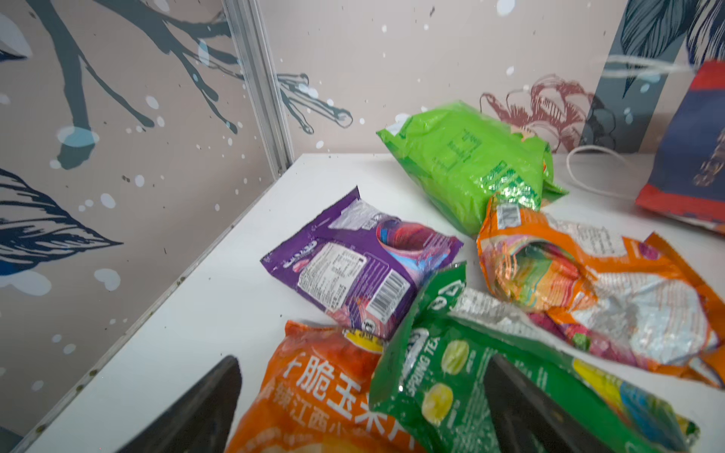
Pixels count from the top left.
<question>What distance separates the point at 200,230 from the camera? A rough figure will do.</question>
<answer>38 centimetres</answer>
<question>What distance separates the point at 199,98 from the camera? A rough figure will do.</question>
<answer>37 centimetres</answer>
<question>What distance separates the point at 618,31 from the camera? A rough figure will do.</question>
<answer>36 centimetres</answer>
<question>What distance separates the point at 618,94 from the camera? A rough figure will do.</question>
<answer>39 centimetres</answer>
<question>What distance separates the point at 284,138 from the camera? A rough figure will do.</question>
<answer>53 centimetres</answer>
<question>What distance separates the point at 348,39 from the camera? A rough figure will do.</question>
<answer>42 centimetres</answer>
